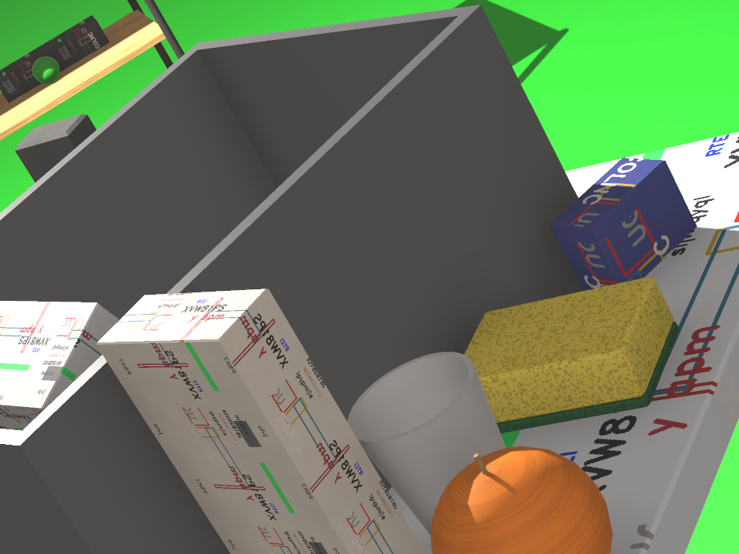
From where the picture was taken, the point at (91,502) is about 993mm away.
From where the picture was taken, the sponge at (573,355) is about 1073mm away.
From where the picture was taken, the box at (623,224) is about 1171mm away.
From where the picture was taken, the cup at (435,441) is about 982mm away.
From where the picture was taken, the point at (167,518) is about 1023mm away.
From where the picture was taken, the point at (393,511) is about 1002mm away.
